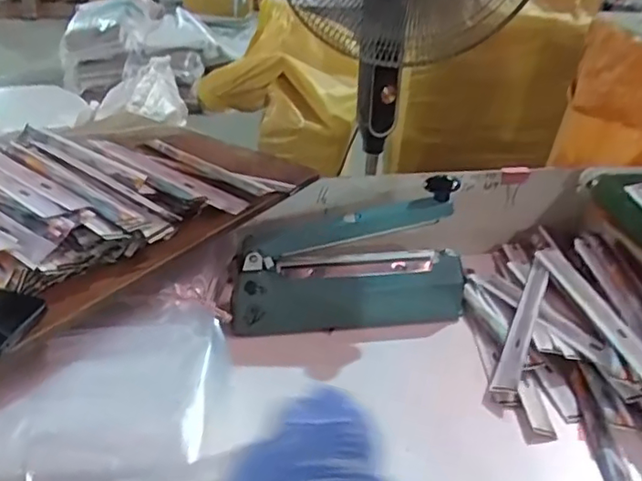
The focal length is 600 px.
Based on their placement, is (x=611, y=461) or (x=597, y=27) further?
(x=597, y=27)

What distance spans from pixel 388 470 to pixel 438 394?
105 millimetres

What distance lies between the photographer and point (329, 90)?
2.083m

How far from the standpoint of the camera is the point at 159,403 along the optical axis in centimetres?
55.9

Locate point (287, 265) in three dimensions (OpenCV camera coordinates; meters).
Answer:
(-0.044, 0.033, 0.783)

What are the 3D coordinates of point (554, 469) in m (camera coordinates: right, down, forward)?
(0.269, 0.264, 0.688)

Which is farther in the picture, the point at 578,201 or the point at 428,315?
the point at 578,201

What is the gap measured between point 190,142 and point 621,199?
701 millimetres

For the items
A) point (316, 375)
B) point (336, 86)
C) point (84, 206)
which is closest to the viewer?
point (84, 206)

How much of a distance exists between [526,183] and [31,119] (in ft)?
6.187

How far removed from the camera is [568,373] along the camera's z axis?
724 millimetres

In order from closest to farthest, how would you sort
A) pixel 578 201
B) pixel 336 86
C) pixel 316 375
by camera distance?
pixel 316 375, pixel 578 201, pixel 336 86

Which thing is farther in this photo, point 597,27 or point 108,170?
point 597,27

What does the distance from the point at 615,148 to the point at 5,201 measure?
3.362 ft

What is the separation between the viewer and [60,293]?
589 millimetres

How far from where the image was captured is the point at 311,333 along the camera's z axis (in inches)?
30.93

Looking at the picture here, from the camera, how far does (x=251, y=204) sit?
764mm

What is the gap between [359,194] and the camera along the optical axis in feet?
2.900

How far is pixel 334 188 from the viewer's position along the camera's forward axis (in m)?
0.865

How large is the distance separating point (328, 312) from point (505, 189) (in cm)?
36.5

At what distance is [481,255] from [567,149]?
30.8 centimetres

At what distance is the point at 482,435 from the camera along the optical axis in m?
0.685

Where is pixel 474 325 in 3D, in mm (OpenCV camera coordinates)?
(210, 116, 814)
